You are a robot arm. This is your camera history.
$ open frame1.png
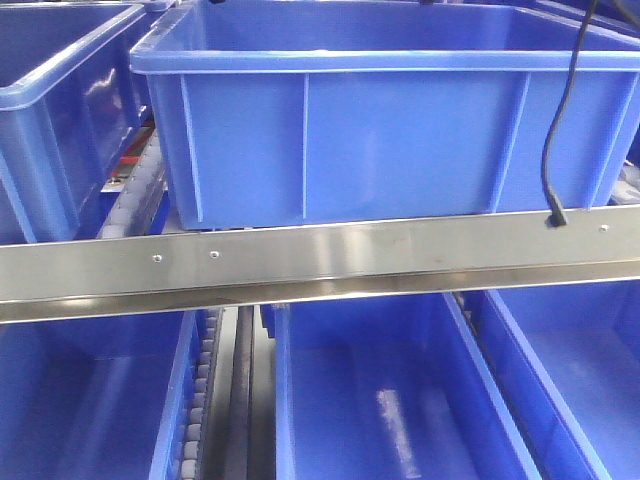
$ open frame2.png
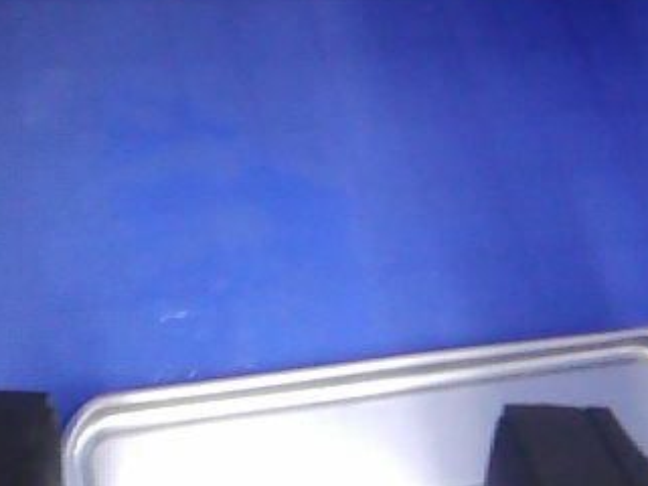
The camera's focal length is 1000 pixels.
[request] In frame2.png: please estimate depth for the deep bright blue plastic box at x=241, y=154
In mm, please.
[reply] 379 millimeters.
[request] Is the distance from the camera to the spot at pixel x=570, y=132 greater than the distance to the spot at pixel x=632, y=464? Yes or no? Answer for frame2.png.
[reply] Yes.
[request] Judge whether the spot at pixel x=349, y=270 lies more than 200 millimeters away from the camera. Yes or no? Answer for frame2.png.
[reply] Yes.
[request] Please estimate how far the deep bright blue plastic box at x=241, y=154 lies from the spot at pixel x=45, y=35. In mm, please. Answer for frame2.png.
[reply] 86 millimeters.
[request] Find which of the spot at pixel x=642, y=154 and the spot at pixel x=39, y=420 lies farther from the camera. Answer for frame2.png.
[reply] The spot at pixel x=642, y=154.
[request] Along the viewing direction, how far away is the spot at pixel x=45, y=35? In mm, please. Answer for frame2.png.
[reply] 372 millimeters.
